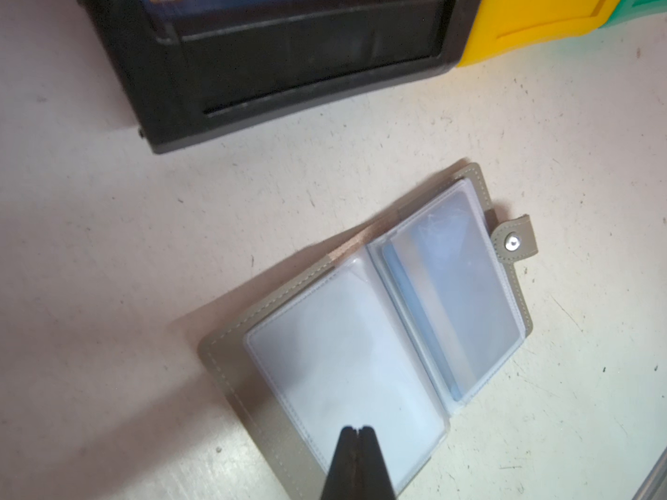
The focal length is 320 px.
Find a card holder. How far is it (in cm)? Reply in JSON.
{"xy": [379, 340], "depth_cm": 14.0}
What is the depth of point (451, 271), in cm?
15.3
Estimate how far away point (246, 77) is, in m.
0.087
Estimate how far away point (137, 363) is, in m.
0.107
